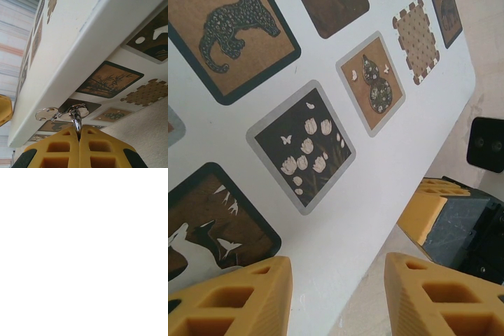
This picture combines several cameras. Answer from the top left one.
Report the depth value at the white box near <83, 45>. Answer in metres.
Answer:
0.053 m
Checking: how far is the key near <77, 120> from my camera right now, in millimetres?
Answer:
89 mm
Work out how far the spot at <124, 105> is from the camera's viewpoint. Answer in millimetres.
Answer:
106 mm
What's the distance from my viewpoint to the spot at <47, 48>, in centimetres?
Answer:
8.8 cm
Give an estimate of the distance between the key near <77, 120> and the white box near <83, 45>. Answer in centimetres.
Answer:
5.3 cm
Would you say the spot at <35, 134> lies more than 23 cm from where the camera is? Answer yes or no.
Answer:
No
